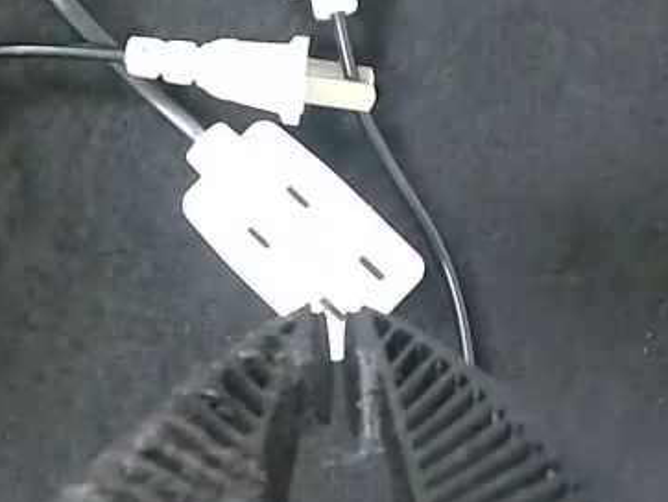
[request] Is point <366, 259> less than 10 centimeters away from where the picture was taken?
[reply] no
[request] Is the white two-prong plug at pixel <251, 74> less than 30 centimeters away from where the picture was taken?
[reply] yes
[request] Is point <536, 322> less than 40 centimeters away from where the picture was taken?
[reply] yes
[request] Is point <632, 318> less than 40 centimeters away from where the picture was taken?
[reply] yes
[request] Is point <390, 128> less than 8.3 centimeters away from where the picture was taken?
[reply] no
[request] Is point <347, 165> less than 30 centimeters away from where the picture was taken?
[reply] yes
[request] Distance of point <224, 312> from the lens?
[reply] Point <224, 312> sits about 20.0 centimeters away.
[request] i need the depth for point <285, 216>
[reply] Its depth is about 17.7 centimeters.
